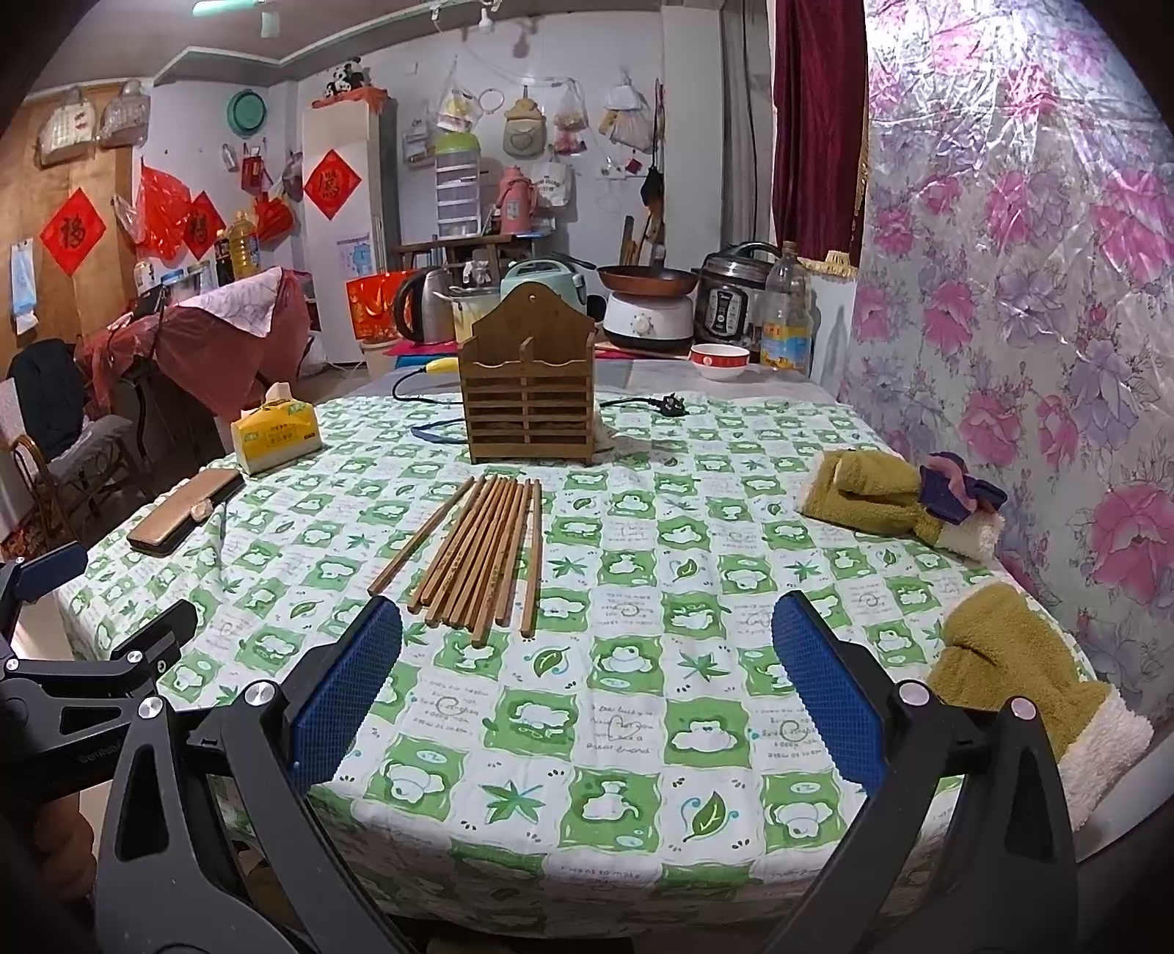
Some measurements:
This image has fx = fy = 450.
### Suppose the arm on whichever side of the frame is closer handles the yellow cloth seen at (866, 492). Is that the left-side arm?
no

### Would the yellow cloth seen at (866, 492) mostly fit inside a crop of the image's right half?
yes

